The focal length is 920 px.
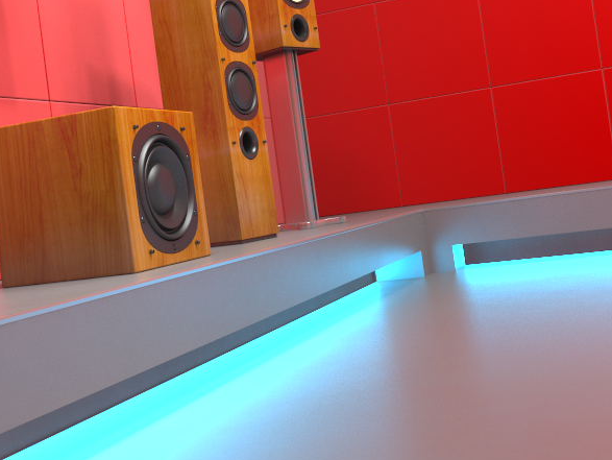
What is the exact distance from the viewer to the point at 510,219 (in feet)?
11.5

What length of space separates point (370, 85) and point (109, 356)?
10.3 feet

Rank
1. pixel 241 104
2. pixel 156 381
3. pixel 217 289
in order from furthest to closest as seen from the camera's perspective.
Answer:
pixel 241 104 > pixel 156 381 > pixel 217 289

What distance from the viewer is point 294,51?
330 cm

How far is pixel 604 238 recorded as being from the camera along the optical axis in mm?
3573

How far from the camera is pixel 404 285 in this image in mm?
3341

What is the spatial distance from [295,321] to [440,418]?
135 cm

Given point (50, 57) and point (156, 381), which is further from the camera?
point (50, 57)

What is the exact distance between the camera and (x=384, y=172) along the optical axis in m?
4.48

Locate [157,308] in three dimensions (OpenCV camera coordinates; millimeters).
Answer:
(-269, 141, 1699)

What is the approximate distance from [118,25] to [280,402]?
74.2 inches

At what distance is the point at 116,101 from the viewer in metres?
3.11

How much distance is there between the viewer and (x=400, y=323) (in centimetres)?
244

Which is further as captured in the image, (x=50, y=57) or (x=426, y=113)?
(x=426, y=113)

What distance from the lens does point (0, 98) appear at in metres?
2.56

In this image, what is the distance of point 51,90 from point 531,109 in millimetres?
2307

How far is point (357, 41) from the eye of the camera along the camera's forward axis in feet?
14.7

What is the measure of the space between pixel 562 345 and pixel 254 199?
1.19 meters

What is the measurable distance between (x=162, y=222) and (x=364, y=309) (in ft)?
3.06

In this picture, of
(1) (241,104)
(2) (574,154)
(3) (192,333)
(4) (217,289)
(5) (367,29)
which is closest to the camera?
(3) (192,333)

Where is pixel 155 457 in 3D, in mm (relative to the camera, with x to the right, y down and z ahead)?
(-229, 346, 1441)

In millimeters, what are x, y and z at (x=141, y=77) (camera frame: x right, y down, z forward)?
(-589, -544, 3278)

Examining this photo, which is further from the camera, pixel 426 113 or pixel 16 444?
pixel 426 113
